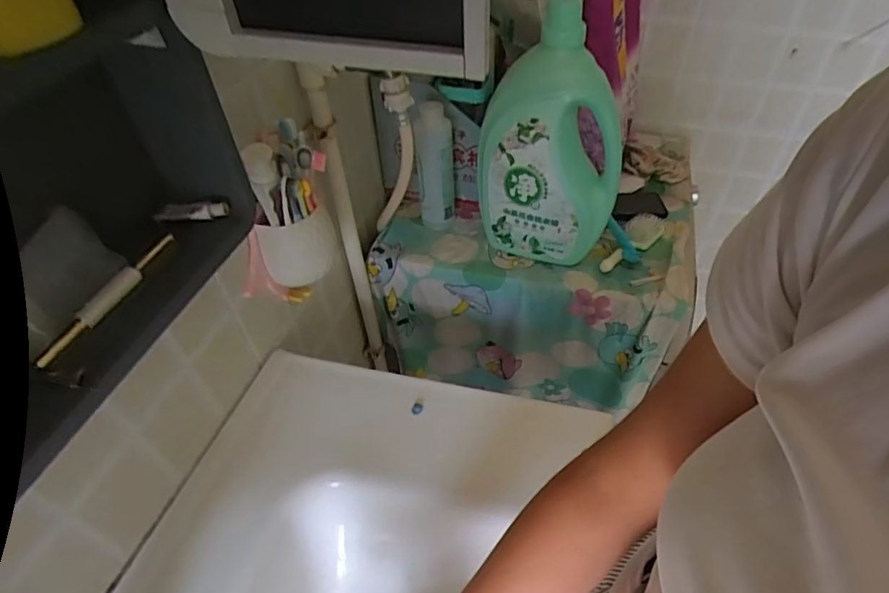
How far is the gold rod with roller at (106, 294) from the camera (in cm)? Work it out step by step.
Edge pixels: (36, 368), (173, 235)
Actual size ≈ 14.5 cm
Apparent size = √((173 − 36)² + (368 − 235)²) = 191 px
Focal length ≈ 510 px
Distance from the camera = focal length × actual size / apparent size = 510 × 14.5 / 191 = 38.7 cm
